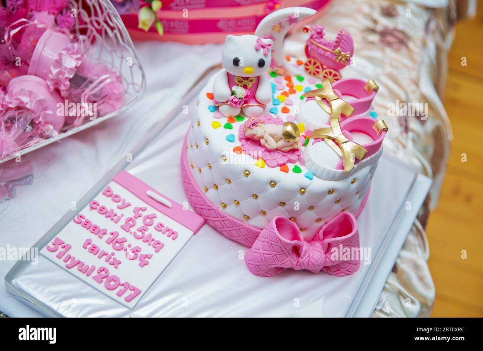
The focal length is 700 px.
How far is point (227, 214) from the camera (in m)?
0.807
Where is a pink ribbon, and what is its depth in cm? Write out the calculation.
Location: (304, 253)
Edge pixels: (245, 255), (359, 243)
Span in the image = √((359 − 245)² + (255 − 243)²) = 115 px
True span ≈ 12.8 cm
Distance = focal length × true span / span in the image = 700 × 12.8 / 115 = 77.9 cm
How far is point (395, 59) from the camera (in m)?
1.061
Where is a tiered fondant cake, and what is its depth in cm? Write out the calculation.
Location: (284, 148)
Edge pixels: (282, 9), (284, 268)
Span in the image = √((284 − 282)² + (268 − 9)²) = 259 px
True span ≈ 29.1 cm
Distance = focal length × true span / span in the image = 700 × 29.1 / 259 = 78.6 cm
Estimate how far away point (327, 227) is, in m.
0.787
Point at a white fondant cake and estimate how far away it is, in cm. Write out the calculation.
Location: (268, 181)
Edge pixels: (188, 134), (362, 200)
Span in the image = √((362 − 188)² + (200 − 134)²) = 186 px
True span ≈ 20.6 cm
Distance = focal length × true span / span in the image = 700 × 20.6 / 186 = 77.5 cm
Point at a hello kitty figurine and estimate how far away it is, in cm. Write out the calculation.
Location: (244, 76)
Edge pixels: (237, 114), (250, 35)
Span in the image = √((250 − 237)² + (114 − 35)²) = 80 px
True span ≈ 9.0 cm
Distance = focal length × true span / span in the image = 700 × 9.0 / 80 = 78.8 cm
